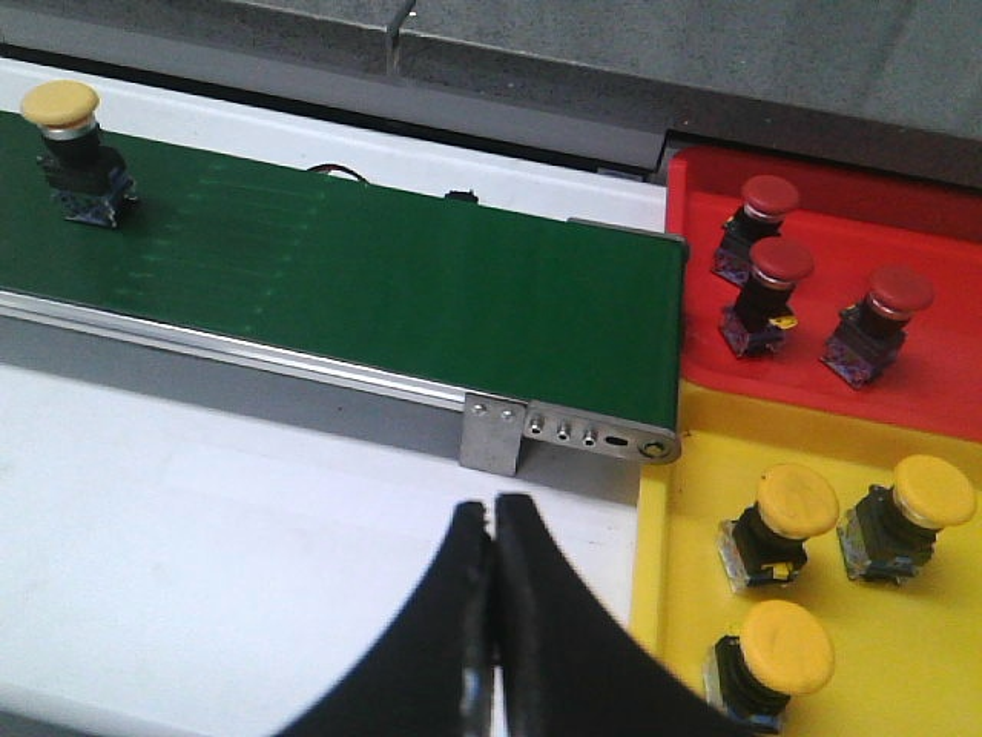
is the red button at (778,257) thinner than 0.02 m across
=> No
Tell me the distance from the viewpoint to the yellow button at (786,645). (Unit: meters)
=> 0.309 m
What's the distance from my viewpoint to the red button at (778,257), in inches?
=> 18.2 in
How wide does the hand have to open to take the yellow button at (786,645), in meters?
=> 0.036 m
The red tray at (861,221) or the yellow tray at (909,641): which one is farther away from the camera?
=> The red tray
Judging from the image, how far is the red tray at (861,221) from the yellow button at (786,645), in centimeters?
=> 41.7 cm
